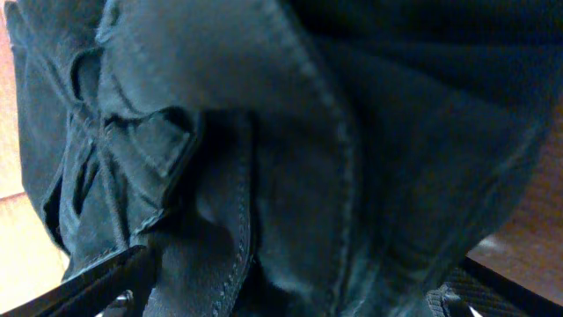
Query: Now find how far pixel (62,290) is from pixel (478,266). (in inches) Reply in plain English.
Result: Just about 4.0 inches.
Query: In this photo, does pixel (537,179) lie less than 7 inches from the point the shot was taken from? True or false?
Result: True
Query: What's the distance from my viewpoint to pixel (135,259) in inches? Reply in plain English.
Result: About 3.3 inches from the camera.
Query: Is distance camera to pixel (478,266) smaller than 1 inch? True or false?
Result: False
Query: what depth is pixel (116,264) at
(in inches) Reply in plain English.
Result: That's 3.0 inches.
Query: What's the spatial distance between pixel (121,296) and pixel (537,179) in inches? Reply in plain English.
Result: Around 4.7 inches, point to point.
Query: I need to know: is pixel (62,290) over 5 inches from the camera? True or false?
Result: False
